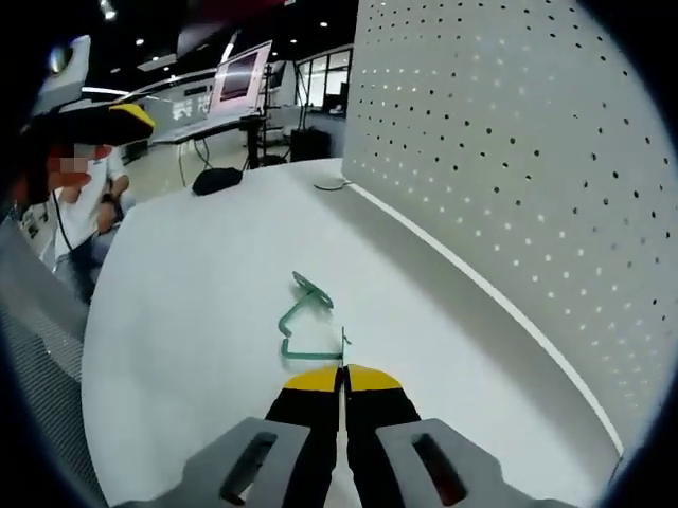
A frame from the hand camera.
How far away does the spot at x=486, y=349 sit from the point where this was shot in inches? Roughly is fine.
6 in
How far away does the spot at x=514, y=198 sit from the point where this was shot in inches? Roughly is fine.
6 in
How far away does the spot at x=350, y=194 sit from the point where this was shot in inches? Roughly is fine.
14 in
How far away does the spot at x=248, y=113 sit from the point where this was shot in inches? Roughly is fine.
19 in
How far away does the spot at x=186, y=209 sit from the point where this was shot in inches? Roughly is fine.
12 in
